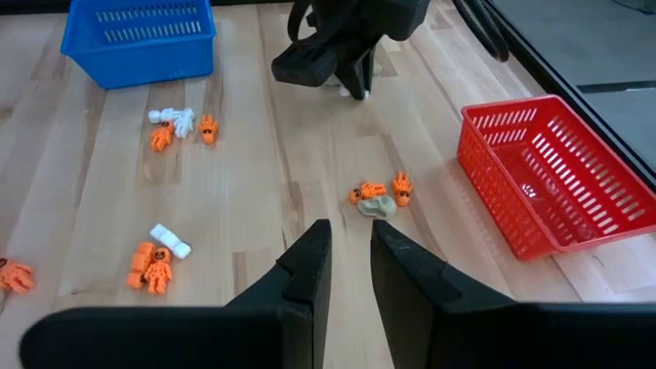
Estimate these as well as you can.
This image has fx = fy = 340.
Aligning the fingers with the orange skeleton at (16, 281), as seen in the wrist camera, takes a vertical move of 98 mm down.
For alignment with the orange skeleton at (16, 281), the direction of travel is left.
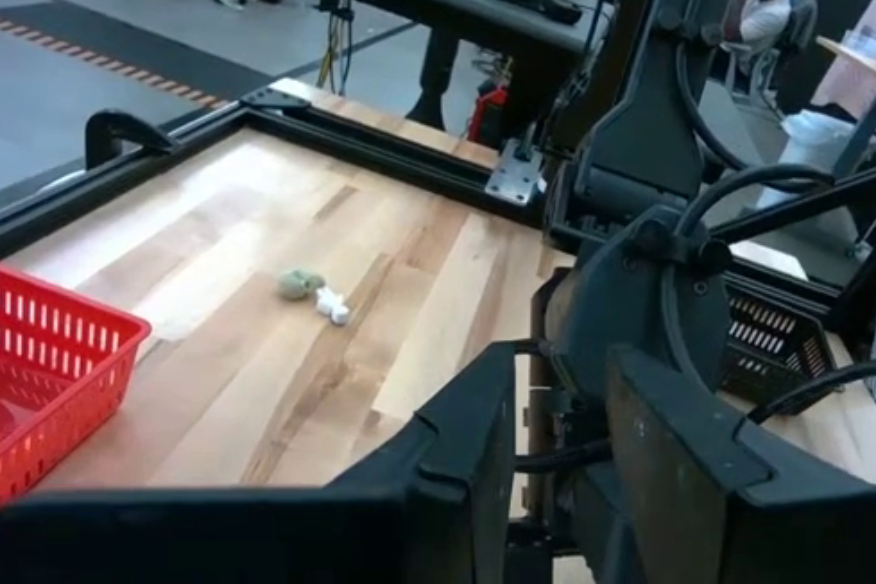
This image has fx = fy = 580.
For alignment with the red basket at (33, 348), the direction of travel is left.
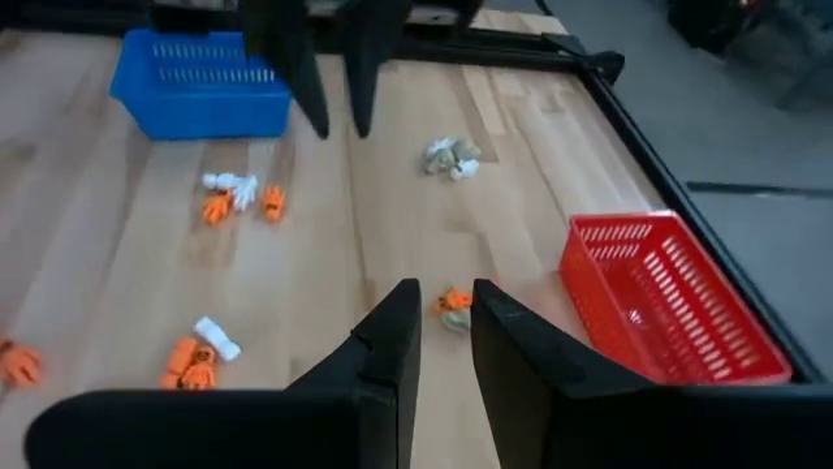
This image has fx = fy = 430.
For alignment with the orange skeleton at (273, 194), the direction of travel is left.
